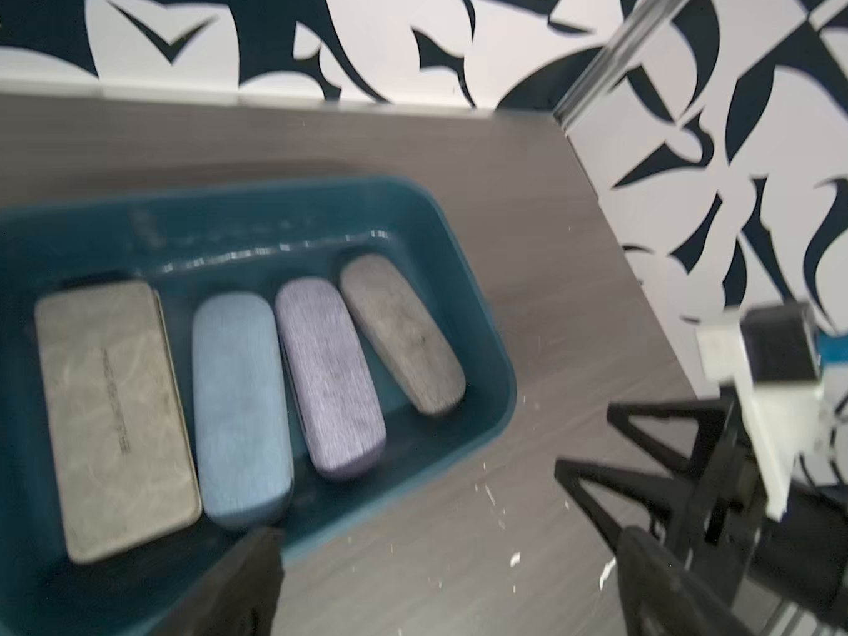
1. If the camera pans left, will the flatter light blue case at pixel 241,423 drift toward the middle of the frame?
yes
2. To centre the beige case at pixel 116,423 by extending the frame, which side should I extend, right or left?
left
